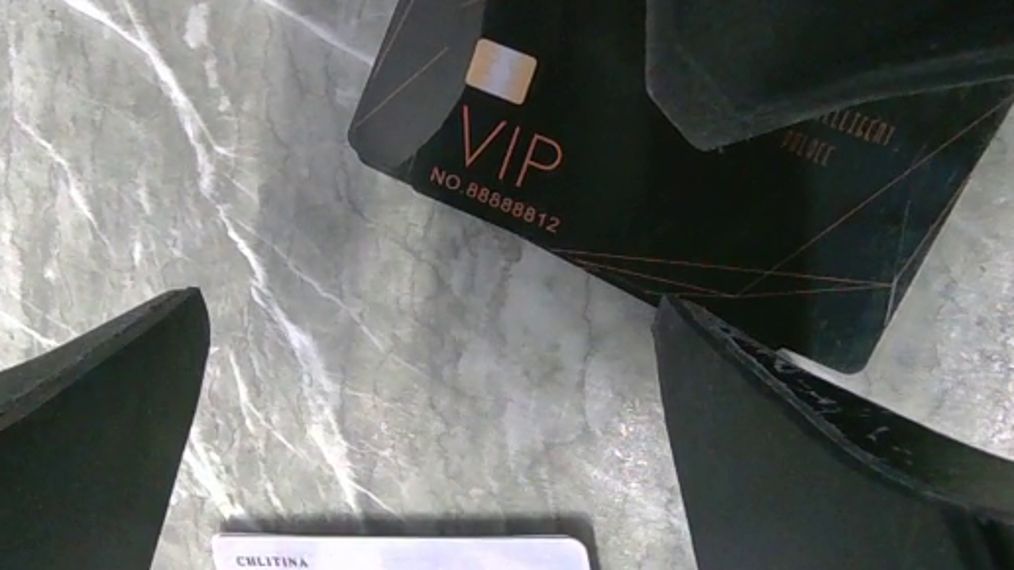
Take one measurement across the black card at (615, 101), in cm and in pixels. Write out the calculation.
True size ≈ 9.8 cm
Edge pixels: (395, 11), (934, 233)
Size in pixels = √((934 - 395)² + (233 - 11)²) = 583 px
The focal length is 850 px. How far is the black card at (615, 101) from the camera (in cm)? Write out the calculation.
Distance = focal length · true size / size in pixels = 850 · 9.8 / 583 = 14.3 cm
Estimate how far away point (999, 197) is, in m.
0.133
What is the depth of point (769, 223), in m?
0.142
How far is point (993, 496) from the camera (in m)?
0.066
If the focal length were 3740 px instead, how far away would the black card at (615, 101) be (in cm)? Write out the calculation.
Distance = focal length · true size / size in pixels = 3740 · 9.8 / 583 = 62.9 cm
